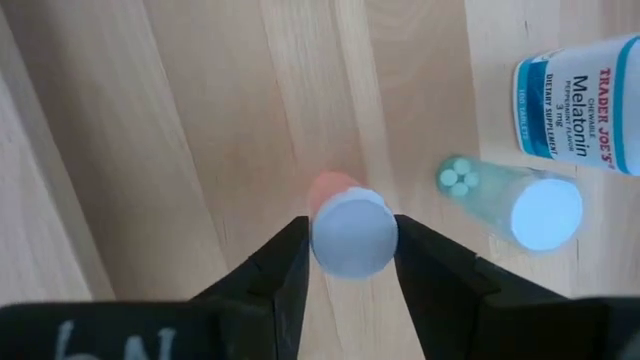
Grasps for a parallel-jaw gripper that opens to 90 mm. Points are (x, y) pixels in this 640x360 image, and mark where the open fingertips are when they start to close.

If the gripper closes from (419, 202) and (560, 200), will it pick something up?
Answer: Yes

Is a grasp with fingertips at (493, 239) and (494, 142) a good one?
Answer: Yes

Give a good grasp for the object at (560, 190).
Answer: [[465, 245], [522, 135]]

